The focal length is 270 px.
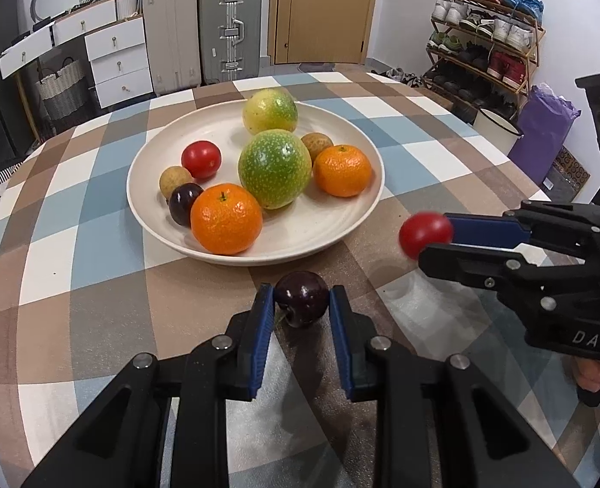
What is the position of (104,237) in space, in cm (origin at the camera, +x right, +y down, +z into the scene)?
(-15.2, -0.2, 16.5)

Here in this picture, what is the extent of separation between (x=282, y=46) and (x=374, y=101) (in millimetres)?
2282

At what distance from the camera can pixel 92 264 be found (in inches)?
5.90

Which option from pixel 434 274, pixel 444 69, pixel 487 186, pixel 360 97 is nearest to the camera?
pixel 434 274

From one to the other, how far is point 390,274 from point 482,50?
1.694 meters

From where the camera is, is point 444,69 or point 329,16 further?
point 329,16

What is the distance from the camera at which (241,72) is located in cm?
139.9

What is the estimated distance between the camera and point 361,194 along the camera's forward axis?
0.632 ft

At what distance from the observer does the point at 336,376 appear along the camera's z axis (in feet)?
0.411

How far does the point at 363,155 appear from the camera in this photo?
181 mm

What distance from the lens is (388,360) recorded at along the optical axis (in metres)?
0.072

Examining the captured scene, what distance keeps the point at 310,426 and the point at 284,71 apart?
2.413m

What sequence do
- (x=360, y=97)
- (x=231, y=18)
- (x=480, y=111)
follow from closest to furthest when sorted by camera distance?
(x=360, y=97) → (x=480, y=111) → (x=231, y=18)

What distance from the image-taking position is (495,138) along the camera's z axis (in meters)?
0.898

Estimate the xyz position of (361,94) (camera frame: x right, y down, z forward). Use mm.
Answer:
(95, -229, 353)

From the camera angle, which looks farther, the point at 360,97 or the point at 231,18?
the point at 231,18

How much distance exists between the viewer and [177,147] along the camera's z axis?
218 mm

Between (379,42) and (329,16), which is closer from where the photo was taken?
(329,16)

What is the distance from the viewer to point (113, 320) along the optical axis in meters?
0.129

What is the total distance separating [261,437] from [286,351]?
49mm

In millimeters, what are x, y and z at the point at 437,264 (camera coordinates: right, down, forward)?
(66, 11, 116)

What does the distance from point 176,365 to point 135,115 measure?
0.353 metres

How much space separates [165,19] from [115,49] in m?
0.342
